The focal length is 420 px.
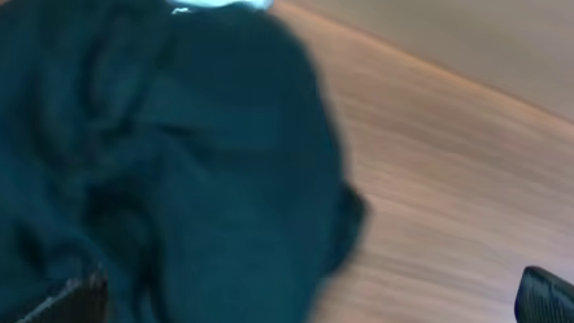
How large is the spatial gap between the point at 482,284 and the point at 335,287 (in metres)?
0.149

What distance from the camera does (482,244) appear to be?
415mm

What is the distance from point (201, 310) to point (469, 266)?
0.873ft

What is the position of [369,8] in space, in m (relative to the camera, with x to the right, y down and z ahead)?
(0.086, -0.160, 0.426)

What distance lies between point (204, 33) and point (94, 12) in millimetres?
78

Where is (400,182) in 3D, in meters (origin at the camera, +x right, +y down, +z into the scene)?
(0.114, 0.021, 0.418)

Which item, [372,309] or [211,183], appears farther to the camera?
[372,309]

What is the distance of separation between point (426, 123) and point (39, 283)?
0.365 meters

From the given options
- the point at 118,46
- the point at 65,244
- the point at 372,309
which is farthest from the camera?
the point at 372,309

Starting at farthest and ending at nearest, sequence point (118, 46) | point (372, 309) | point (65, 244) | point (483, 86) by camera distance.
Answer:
1. point (483, 86)
2. point (372, 309)
3. point (118, 46)
4. point (65, 244)

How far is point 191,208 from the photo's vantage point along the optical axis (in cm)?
27.4

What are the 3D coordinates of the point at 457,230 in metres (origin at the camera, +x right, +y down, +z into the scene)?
(0.171, 0.069, 0.415)

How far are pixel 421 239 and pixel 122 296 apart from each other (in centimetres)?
26.8

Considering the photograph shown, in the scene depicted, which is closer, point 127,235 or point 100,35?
point 127,235

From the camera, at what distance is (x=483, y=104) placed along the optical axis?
464 mm

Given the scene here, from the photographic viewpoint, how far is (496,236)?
0.420m

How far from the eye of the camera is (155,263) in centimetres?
27.9

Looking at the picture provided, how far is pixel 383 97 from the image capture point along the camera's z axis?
44.2 centimetres

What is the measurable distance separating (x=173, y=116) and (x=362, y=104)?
0.735 ft

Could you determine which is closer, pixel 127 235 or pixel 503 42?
pixel 127 235

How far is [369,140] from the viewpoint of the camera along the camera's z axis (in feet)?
1.395

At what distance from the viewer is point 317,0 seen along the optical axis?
44.5cm

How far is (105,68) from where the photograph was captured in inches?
11.11
